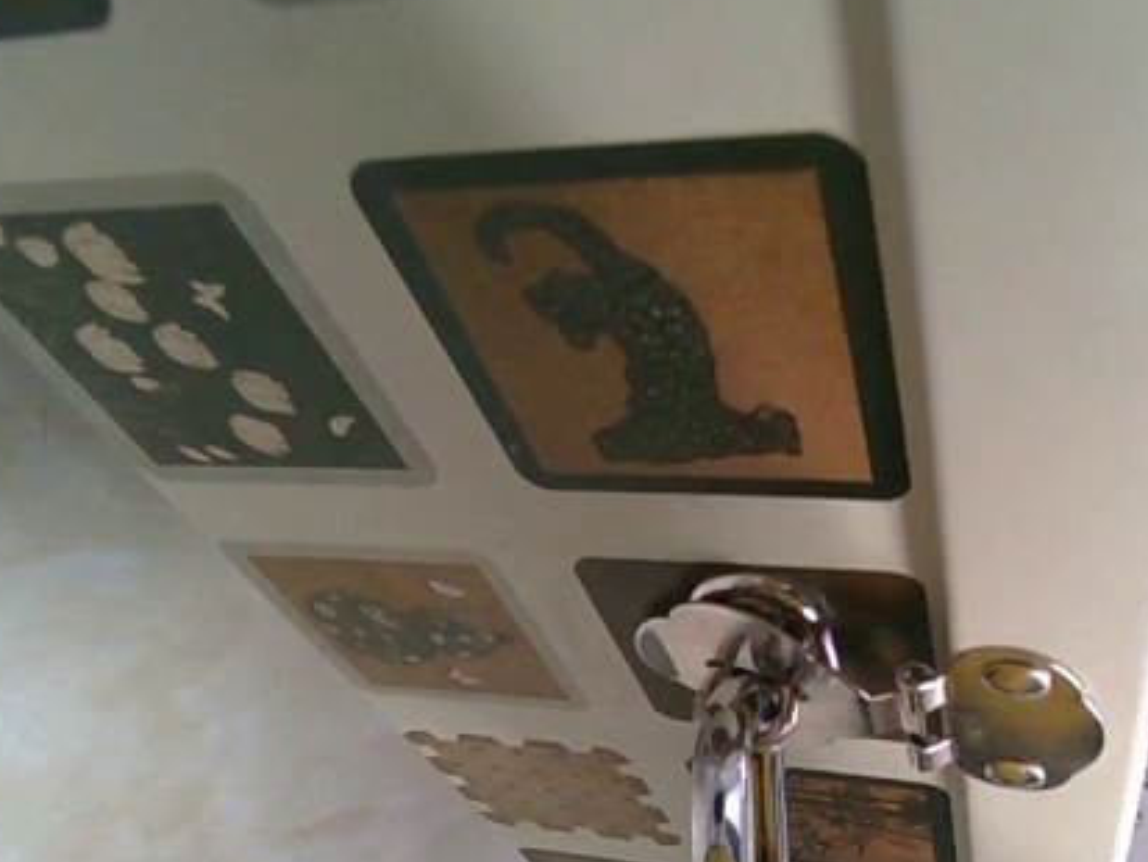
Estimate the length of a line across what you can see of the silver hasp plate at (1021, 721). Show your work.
Physical size ≈ 3.3 cm
Edges: (646, 622), (1101, 748)
Size in the image = √((1101 − 646)² + (748 − 622)²) = 472 px
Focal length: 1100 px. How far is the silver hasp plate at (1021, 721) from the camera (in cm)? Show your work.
Depth = focal length × physical size ÷ size in the image = 1100 × 3.3 ÷ 472 = 7.7 cm
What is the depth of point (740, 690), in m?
0.078
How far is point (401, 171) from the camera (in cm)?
5.0
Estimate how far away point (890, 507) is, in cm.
6.1
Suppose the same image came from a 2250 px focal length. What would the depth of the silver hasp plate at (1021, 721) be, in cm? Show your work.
Depth = focal length × physical size ÷ size in the image = 2250 × 3.3 ÷ 472 = 15.7 cm
